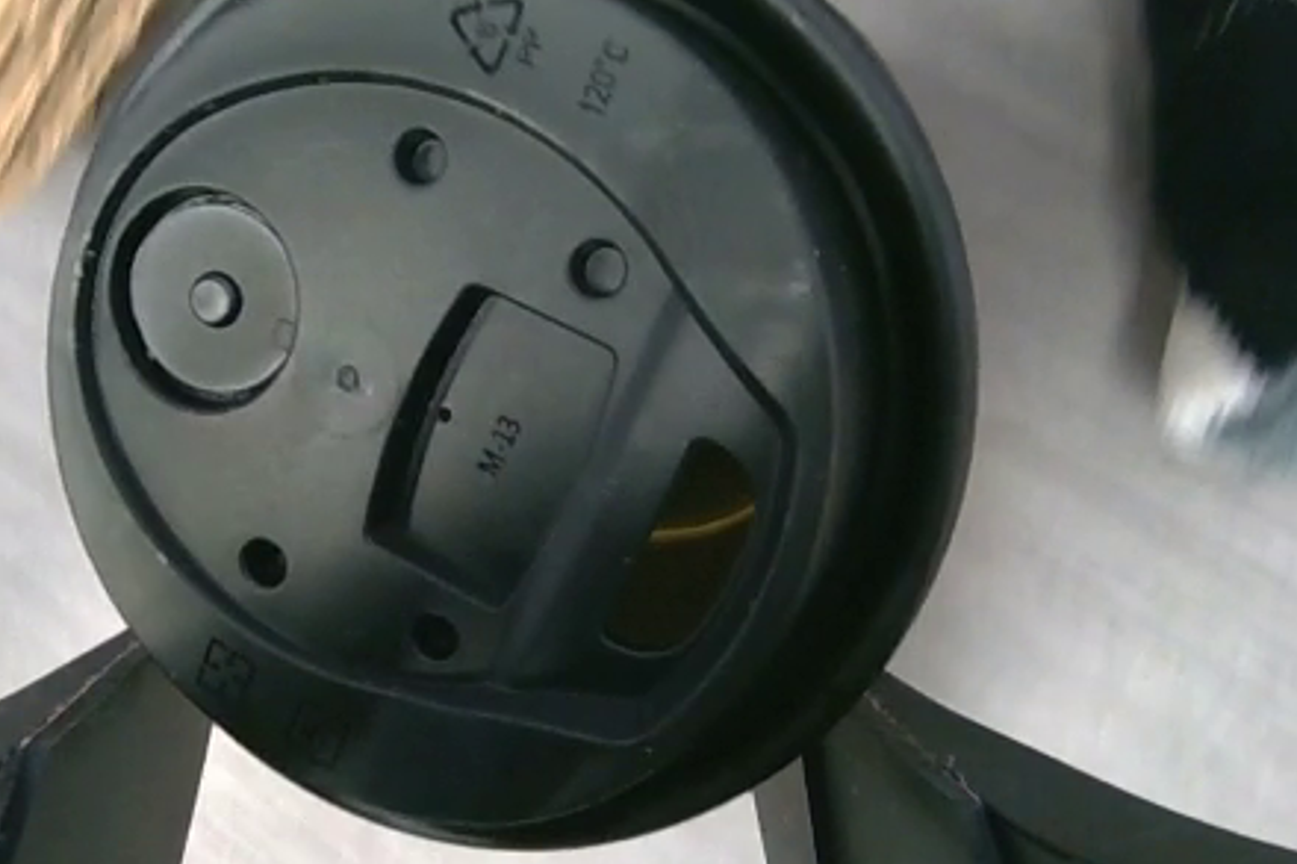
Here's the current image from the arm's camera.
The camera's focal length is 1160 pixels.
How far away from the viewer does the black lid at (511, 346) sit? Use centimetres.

Estimated at 9.0 cm.

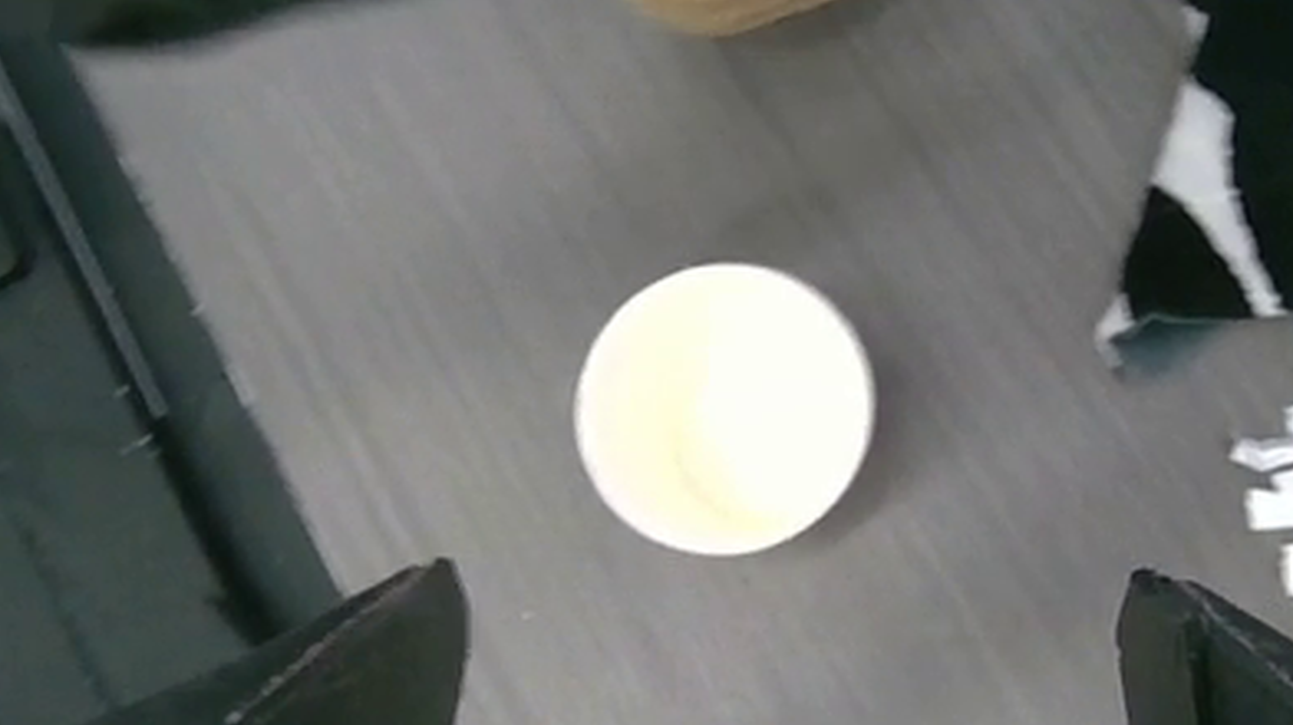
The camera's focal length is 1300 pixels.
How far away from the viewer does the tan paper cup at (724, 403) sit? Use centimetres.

Estimated at 47.9 cm.

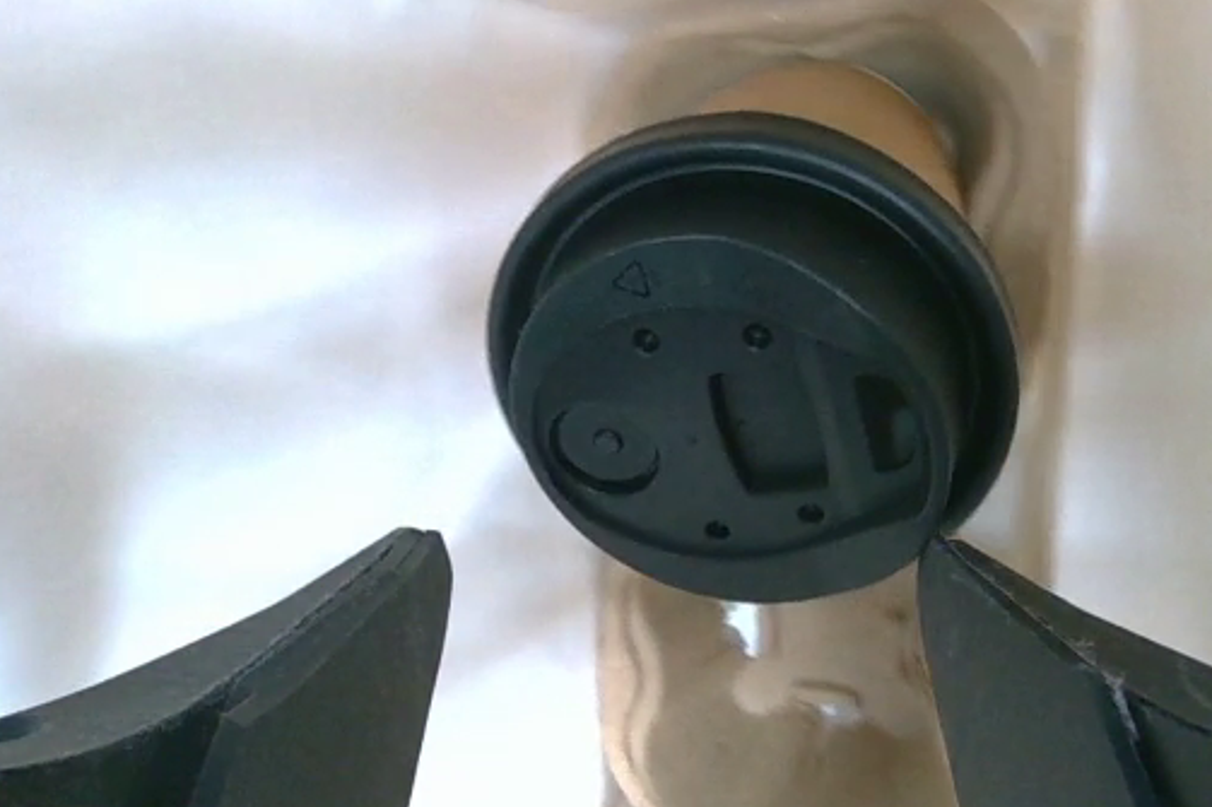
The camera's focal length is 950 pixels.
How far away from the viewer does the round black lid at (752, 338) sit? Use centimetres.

Estimated at 13.9 cm.

